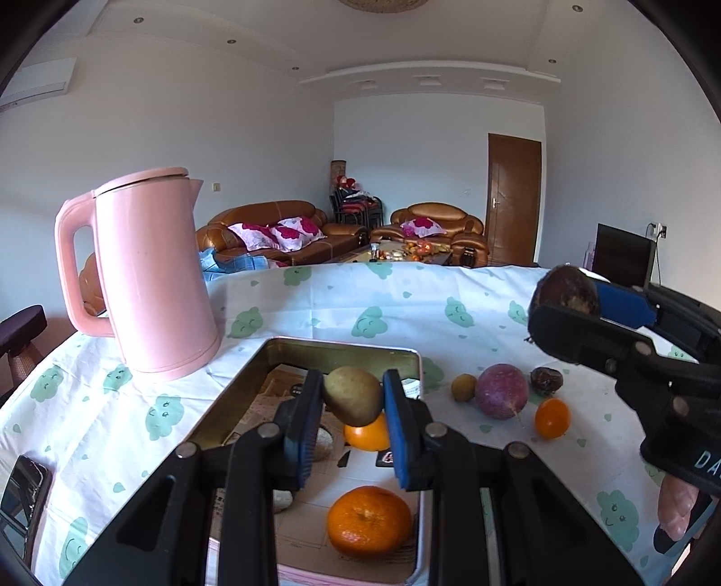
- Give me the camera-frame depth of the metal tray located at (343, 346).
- Looks like 25.7 cm.
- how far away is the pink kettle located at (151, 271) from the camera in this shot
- Around 22.3 cm.
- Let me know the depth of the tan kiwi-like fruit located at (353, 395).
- Roughly 10.5 cm.
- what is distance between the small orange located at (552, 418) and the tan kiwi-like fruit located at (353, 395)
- About 19.3 cm apart.
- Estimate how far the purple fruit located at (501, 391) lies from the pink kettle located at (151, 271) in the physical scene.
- Straight line: 34.5 cm.
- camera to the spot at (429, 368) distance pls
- 29.2 cm.
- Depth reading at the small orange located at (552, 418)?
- I'd estimate 17.4 cm.
